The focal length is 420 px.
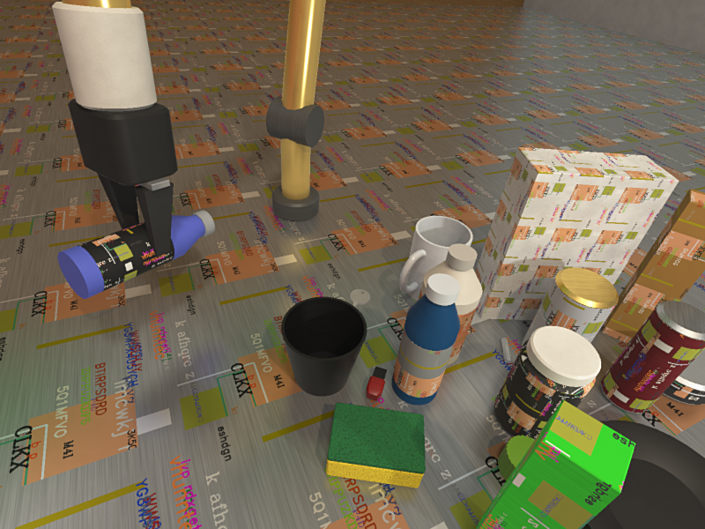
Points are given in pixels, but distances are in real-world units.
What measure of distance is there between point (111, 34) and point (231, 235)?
0.38 metres

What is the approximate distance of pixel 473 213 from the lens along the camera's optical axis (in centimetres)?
80.1

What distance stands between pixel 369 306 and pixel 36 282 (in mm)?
449

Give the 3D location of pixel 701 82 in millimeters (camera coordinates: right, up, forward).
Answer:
(1508, 787, 1822)

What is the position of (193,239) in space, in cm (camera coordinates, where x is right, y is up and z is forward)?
(-18.0, 2.8, 47.6)

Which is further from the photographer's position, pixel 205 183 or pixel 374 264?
pixel 205 183

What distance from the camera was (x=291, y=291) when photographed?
1.946 feet

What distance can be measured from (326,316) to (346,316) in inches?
1.00

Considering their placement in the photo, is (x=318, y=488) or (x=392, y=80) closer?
(x=318, y=488)

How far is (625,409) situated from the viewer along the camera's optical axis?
47.9 centimetres

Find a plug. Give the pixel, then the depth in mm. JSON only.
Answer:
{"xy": [375, 383], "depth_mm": 467}

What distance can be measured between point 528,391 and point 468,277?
4.93 inches

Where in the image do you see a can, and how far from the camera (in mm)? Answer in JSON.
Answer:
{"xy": [656, 356], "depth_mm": 430}

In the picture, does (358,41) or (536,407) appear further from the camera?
(358,41)

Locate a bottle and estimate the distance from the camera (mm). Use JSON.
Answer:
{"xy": [427, 341], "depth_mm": 403}

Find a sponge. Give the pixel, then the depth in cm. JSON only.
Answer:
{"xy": [376, 445], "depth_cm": 39.1}

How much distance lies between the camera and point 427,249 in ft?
1.79

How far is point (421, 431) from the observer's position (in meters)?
0.41

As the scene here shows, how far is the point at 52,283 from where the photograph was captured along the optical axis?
0.57 meters

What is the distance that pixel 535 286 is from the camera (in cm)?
54.7

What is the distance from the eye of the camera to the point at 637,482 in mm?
416
